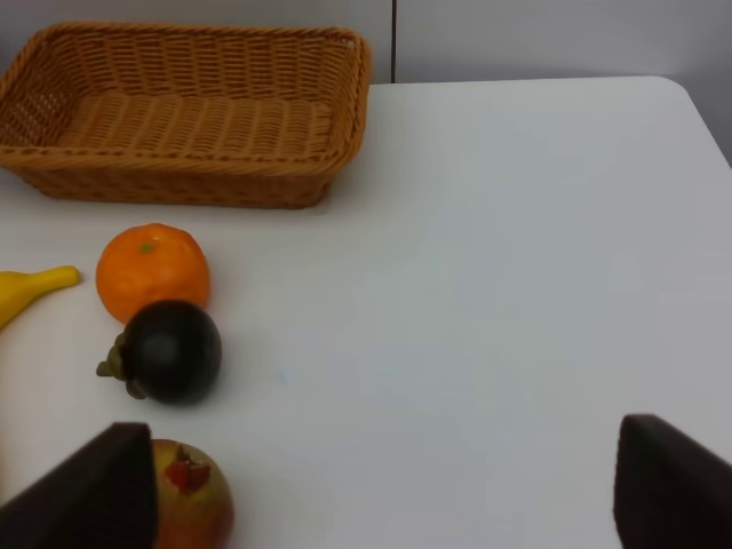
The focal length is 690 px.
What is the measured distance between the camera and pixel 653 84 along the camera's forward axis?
0.66 meters

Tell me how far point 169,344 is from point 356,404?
118mm

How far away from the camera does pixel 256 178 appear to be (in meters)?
0.50

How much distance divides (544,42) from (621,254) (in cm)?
24.1

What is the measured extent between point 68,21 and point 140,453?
64.5 cm

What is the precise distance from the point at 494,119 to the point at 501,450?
0.33 meters

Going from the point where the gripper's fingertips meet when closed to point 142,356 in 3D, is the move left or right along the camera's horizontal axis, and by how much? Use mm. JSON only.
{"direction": "left", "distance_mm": 130}

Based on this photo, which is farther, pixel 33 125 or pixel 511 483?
pixel 33 125

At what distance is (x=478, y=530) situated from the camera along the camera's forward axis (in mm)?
373

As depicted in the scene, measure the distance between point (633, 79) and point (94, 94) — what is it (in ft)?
1.68

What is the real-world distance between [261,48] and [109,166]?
0.20m

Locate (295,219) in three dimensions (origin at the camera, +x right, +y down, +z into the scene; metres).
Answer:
(-0.054, -0.048, 0.542)

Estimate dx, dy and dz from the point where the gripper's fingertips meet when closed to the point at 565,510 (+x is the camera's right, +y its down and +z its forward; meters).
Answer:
(0.105, 0.095, 0.259)

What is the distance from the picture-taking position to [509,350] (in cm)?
45.2

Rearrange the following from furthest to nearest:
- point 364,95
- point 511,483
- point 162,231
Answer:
point 364,95
point 162,231
point 511,483

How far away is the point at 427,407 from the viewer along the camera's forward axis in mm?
424

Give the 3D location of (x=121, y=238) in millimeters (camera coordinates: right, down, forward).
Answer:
(-161, -27, 462)

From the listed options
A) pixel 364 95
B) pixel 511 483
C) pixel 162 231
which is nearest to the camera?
pixel 511 483

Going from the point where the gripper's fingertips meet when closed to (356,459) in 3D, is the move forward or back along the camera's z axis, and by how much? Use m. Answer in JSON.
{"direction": "forward", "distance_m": 0.282}

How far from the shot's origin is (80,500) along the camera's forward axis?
0.09 meters

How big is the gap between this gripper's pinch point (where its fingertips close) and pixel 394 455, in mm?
292

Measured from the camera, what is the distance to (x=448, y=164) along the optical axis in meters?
0.58

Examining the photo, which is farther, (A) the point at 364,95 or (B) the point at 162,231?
(A) the point at 364,95

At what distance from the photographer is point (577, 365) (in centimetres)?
44.3

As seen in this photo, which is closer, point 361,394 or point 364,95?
point 361,394

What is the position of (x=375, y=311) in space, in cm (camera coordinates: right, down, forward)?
(0.8, 2.2, 47.7)

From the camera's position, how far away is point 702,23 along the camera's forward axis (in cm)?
61.8
